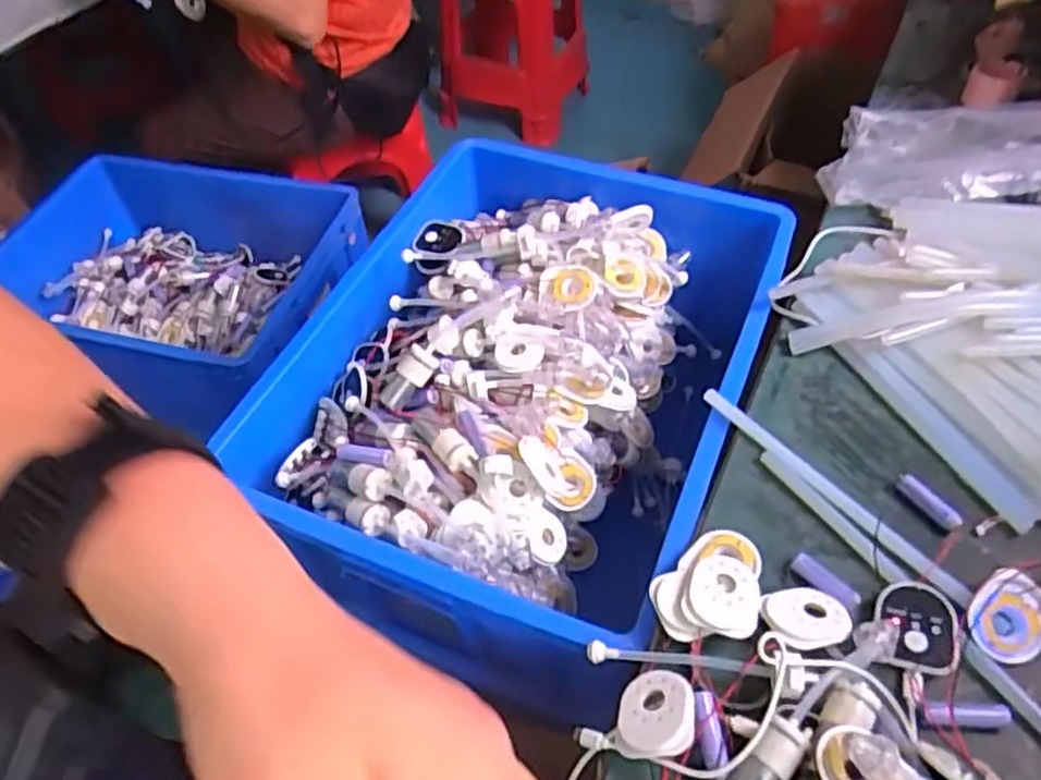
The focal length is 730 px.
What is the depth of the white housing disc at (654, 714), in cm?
44.9
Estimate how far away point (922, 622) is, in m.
0.473
